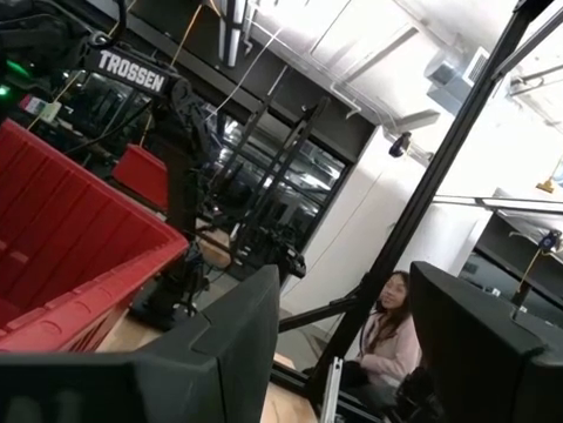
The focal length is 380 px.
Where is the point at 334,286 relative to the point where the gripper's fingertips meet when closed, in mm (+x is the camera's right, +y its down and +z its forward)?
(687, 955, 4815)

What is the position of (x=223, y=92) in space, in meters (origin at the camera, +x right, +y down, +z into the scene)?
(-0.741, -1.545, 5.022)

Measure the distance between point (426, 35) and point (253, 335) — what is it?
367.0 cm

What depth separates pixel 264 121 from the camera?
507.7 cm

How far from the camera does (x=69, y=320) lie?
0.595 ft

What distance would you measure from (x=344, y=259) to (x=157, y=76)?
4661 mm

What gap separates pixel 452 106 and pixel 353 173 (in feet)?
6.294

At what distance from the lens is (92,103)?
4.631 m

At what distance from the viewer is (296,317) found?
2.756 feet

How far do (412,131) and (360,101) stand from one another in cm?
84.2

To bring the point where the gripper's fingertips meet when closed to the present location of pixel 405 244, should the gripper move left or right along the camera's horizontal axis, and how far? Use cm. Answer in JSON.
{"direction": "right", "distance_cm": 25.9}

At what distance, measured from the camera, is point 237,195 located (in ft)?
15.689

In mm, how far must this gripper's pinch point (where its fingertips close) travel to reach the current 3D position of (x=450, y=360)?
37

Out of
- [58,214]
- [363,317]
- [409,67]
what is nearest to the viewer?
[58,214]

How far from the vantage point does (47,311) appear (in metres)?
0.175

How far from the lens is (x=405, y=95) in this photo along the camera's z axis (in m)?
4.266

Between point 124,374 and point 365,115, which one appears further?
point 365,115

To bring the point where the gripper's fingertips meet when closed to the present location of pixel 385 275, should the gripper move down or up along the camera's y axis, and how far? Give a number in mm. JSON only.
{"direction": "down", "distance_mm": 122}

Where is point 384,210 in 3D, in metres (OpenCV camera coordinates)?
(1.384, -0.007, 5.006)

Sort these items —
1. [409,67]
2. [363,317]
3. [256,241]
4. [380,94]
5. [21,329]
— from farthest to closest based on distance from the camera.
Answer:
[380,94]
[409,67]
[256,241]
[363,317]
[21,329]

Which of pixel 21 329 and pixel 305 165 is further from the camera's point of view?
pixel 305 165

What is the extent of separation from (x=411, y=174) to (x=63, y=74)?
16.620ft

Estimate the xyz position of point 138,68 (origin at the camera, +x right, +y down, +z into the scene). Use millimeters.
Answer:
(-163, -164, 452)

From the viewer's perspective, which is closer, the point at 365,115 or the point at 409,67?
the point at 409,67

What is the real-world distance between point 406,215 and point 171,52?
194.71 inches

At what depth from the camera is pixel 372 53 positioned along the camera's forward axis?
12.873 ft

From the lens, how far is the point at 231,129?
5029 millimetres
